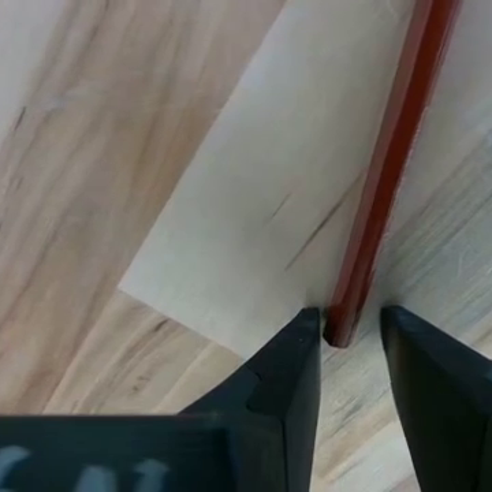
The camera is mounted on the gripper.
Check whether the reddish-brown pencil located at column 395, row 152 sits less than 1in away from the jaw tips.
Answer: no
